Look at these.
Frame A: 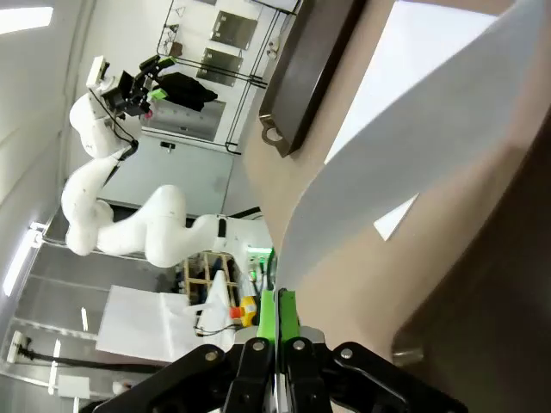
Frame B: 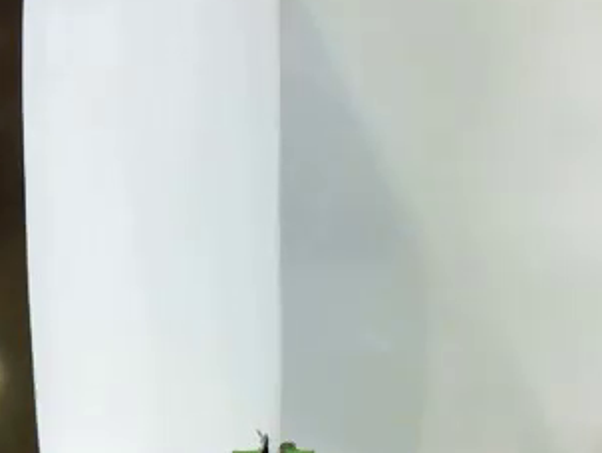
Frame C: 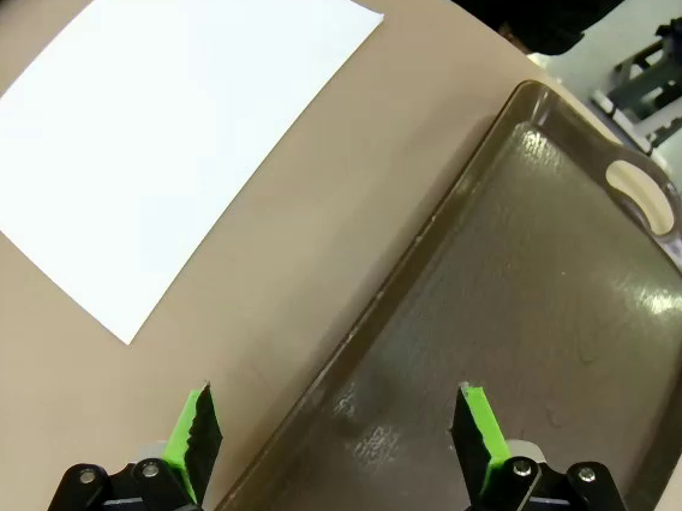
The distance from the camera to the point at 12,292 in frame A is 8.3 ft.
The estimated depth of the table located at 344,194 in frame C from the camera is 0.9 ft.
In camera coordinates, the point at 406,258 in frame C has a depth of 0.8 ft.
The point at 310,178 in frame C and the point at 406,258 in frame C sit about 0.3 ft from each other.
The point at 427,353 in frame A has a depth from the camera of 0.9 ft.
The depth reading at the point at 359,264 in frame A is 1.3 ft.
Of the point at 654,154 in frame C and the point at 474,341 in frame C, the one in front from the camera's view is the point at 474,341 in frame C.
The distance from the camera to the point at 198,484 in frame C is 0.3 ft.
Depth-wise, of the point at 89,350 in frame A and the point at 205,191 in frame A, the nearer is the point at 89,350 in frame A.
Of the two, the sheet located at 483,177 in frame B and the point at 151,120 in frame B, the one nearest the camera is the sheet located at 483,177 in frame B.
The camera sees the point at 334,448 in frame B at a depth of 0.6 ft.
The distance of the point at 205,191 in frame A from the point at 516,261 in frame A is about 16.9 ft.
